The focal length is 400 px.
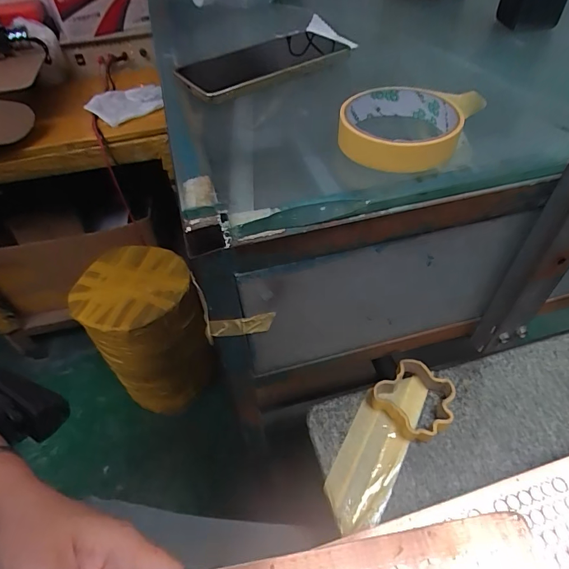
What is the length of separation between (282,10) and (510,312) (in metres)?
0.472

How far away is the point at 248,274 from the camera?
26.3cm

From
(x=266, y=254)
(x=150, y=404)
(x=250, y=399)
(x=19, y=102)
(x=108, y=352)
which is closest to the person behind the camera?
(x=266, y=254)

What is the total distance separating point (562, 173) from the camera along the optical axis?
0.883 feet

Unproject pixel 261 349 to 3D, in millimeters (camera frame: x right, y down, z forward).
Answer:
(-19, 54, 329)

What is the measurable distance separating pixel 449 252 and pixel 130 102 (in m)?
0.703

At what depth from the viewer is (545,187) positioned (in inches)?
10.86

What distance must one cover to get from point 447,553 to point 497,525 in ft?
0.085

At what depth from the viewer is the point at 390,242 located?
279mm

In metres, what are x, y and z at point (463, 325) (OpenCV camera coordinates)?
(0.175, 0.040, 0.391)

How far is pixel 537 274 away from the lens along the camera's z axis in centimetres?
32.3

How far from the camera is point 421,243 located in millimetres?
290

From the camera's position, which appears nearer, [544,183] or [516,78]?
[544,183]

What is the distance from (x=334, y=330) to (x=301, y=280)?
3.12 inches

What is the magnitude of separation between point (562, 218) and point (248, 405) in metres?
0.309

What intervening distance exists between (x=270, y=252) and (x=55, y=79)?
32.16 inches

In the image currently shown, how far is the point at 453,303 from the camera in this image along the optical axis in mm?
358

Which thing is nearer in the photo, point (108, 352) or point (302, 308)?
point (302, 308)

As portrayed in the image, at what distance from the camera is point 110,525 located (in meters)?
0.230

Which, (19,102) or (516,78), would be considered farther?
(19,102)

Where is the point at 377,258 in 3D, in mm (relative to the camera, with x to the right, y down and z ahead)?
(67, -19, 290)

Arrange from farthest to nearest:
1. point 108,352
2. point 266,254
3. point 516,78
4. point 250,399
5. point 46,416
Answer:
1. point 108,352
2. point 516,78
3. point 250,399
4. point 46,416
5. point 266,254

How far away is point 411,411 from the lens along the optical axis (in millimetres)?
409
